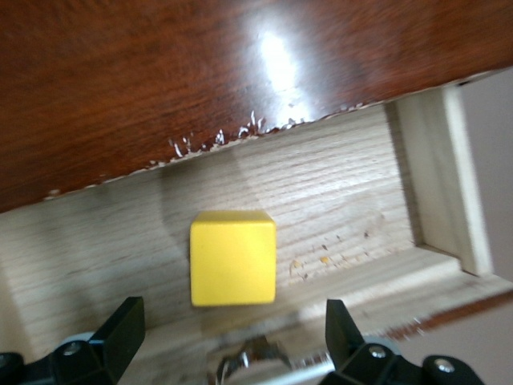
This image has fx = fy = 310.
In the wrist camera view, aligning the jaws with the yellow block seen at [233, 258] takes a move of 0.4 cm to the left and 2.0 cm up.
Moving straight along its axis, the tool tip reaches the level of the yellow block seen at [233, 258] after 2.0 cm.
